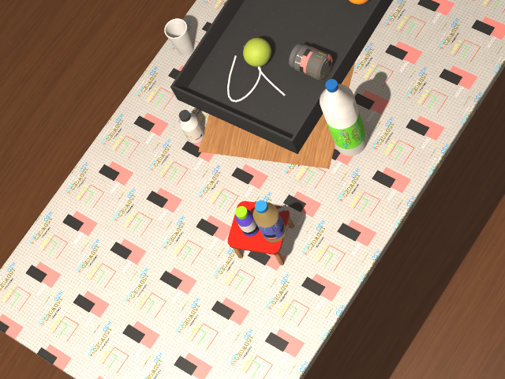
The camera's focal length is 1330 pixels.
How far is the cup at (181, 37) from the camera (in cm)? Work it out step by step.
Physical size ≈ 10.7 cm
Edges: (169, 21), (192, 50)
Apparent size = √((192 - 169)² + (50 - 21)²) = 37 px
Depth = focal length × physical size / apparent size = 1330 × 10.7 / 37 = 384.6 cm
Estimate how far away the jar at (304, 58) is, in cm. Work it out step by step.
Physical size ≈ 11.6 cm
Edges: (290, 53), (330, 69)
Apparent size = √((330 - 290)² + (69 - 53)²) = 43 px
Depth = focal length × physical size / apparent size = 1330 × 11.6 / 43 = 358.8 cm
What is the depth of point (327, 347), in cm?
398.3
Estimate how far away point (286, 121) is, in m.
3.616
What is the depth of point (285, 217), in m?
3.393
